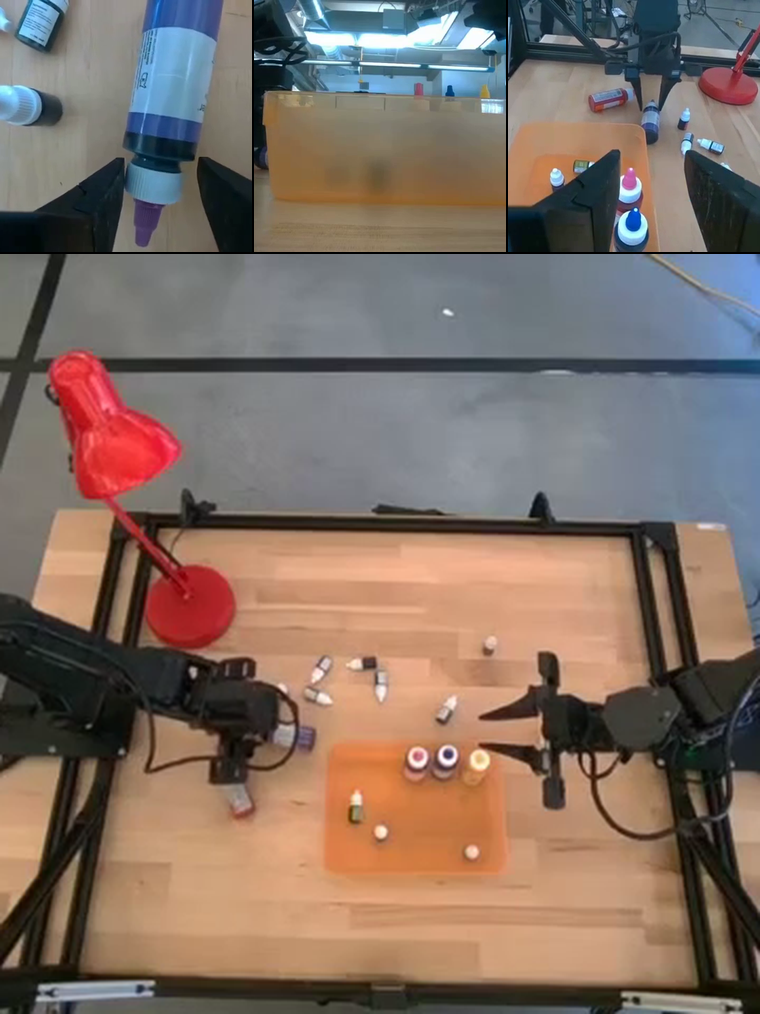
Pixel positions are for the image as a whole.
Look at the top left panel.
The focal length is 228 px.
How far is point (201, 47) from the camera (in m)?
0.09
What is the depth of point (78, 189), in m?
0.07
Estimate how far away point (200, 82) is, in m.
0.09
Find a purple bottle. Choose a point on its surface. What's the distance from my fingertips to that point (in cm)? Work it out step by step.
Where the fingertips would meet: at (155, 168), depth ≈ 11.0 cm
Purple bottle: at (173, 92), depth ≈ 8.8 cm
Ahead = object depth − fingertip depth = 8.8 − 11.0 = -2.2 cm
Right of the fingertips ≈ 0.5 cm
Down from the fingertips ≈ -3.3 cm
Distance = √(ahead² + right² + down²) = √((-2.2)² + 0.5² + (-3.3)²) = 4.0 cm
